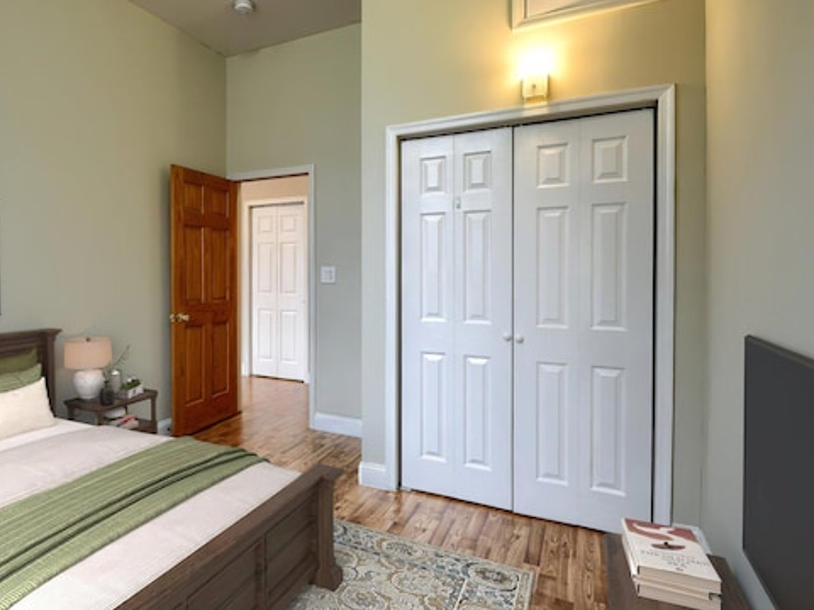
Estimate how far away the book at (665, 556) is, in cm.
147.2
